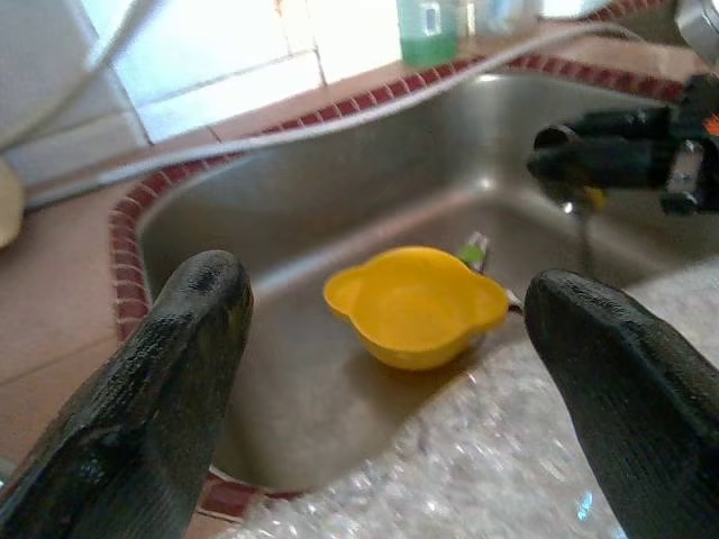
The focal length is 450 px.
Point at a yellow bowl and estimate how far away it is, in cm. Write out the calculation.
Position in the image: (416, 303)
Opposite edges: (361, 339), (464, 265)
Size in the image = sqrt((464 - 361)^2 + (339 - 265)^2) = 127 px
True size ≈ 10.6 cm
Distance = focal length * true size / size in the image = 450 * 10.6 / 127 = 37.6 cm
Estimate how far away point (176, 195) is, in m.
0.379
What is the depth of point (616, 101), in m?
0.388
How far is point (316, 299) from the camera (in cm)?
43.8
